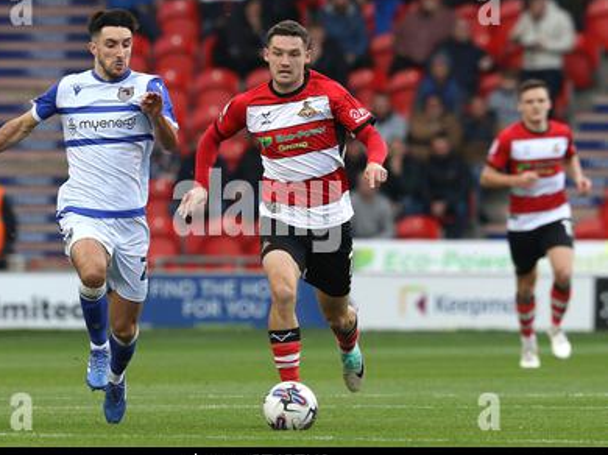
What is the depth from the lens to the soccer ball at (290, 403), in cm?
1149.2
